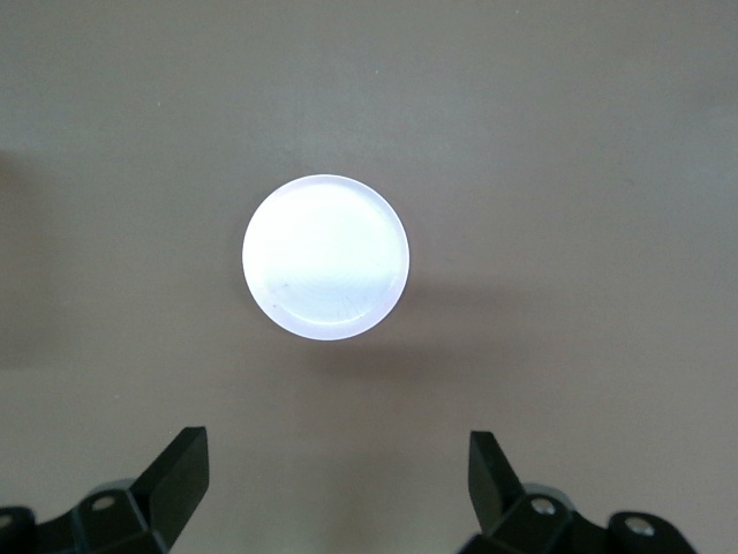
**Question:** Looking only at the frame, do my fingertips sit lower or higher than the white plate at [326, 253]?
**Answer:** Lower.

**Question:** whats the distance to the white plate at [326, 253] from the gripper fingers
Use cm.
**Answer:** 35.8cm.

